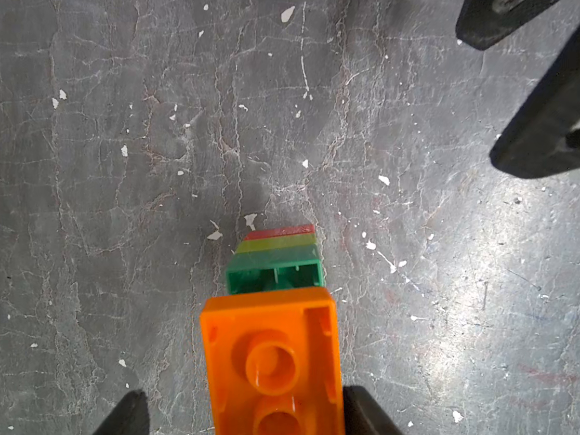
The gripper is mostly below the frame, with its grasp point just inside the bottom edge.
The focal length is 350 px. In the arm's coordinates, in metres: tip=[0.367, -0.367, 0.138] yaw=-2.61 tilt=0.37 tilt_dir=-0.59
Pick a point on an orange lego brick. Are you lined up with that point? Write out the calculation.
Orange lego brick: at (277, 403)
Where the gripper would land: (243, 413)
Offset right in the image ≈ 0.009 m
Offset up in the image ≈ 0.010 m
Image right, in the arm's axes = (cos(yaw), sin(yaw)) = (cos(-2.61), sin(-2.61)) = (-0.862, -0.507)
Image up, in the arm's axes = (-sin(yaw), cos(yaw)) = (0.507, -0.862)
Move = offset right × image right + offset up × image up = 0.009 × (-0.862, -0.507) + 0.010 × (0.507, -0.862) = (-0.003, -0.013) m
New position = tip + move = (0.367, -0.367) + (-0.003, -0.013) = (0.364, -0.380) m
Length of the move = √((-0.003)² + (-0.013)²) = 0.013 m
Lined up (within 0.02 m)? 0.013 < 0.02, so yes
